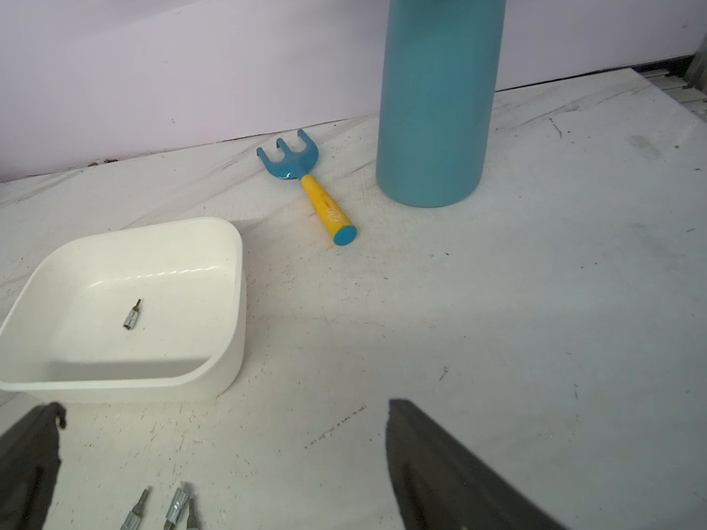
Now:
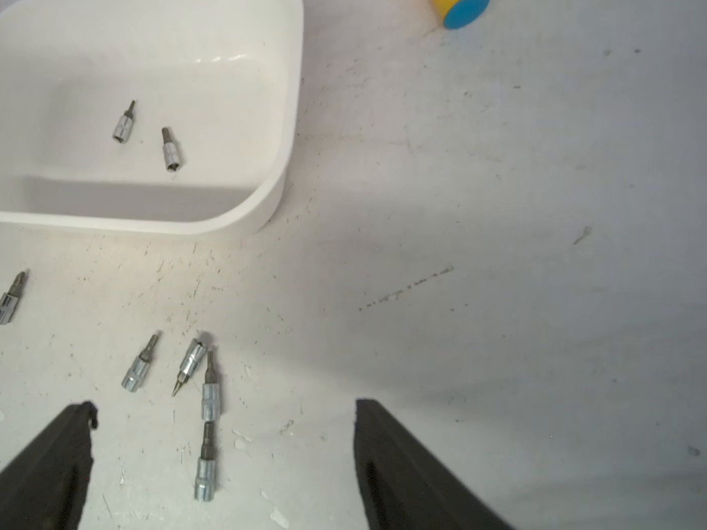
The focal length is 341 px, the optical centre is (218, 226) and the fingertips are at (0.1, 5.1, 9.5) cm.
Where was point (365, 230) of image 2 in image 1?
[303, 382]
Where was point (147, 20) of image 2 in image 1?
[152, 249]
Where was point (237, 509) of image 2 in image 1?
out of view
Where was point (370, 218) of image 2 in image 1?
[306, 373]
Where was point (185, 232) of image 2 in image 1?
[168, 385]
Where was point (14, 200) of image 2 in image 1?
[41, 380]
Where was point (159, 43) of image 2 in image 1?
[160, 261]
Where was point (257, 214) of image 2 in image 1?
[218, 369]
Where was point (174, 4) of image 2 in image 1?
[169, 240]
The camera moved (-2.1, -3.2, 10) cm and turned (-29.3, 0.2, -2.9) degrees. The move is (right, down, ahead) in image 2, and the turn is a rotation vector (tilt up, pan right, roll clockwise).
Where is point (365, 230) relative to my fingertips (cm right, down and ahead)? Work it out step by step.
In image 1: (303, 382)
Lens distortion: small
Corrected for the turn = (303, 382) rotated by (29.3, -0.2, 2.9) degrees = (291, 202)
Shift in x = 291 - 365 = -74 px
Pixels from centre = 291 - 218 = 73 px
Depth = (focal length * move right - pixels from centre * move ahead) / shift = (341 * (-2.1) - 73 * 10) / (-74) = (-716.1 - 730) / (-74) = -1446.1 / (-74) = 19.5 cm
Right of the camera = (x - centre x) * depth / focal length = (365 - 218) * 19.5 / 341 = 8.4 cm
Down from the camera = (y - centre y) * depth / focal length = (230 - 226) * 19.5 / 341 = 0.2 cm
From the fingertips = (right, down, depth) - fingertips = (8.4, 0.2, 19.5) - (0.1, 5.1, 9.5) = (8.3, -4.9, 10.0) cm
Is that point where the fingertips would close? no
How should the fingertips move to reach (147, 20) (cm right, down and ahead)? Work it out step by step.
In image 1: (152, 249)
Lens distortion: small, but non-square pixels can throw off triangulation
Estimated depth ≈ 25.3 cm
Right of the camera ≈ -5.3 cm
Down from the camera ≈ -14.2 cm
From the fingertips = (right, down, depth) - fingertips = (-5.3, -14.2, 25.3) - (0.1, 5.1, 9.5) = (-5.4, -19.3, 15.8) cm
Is that point where the fingertips would close? no
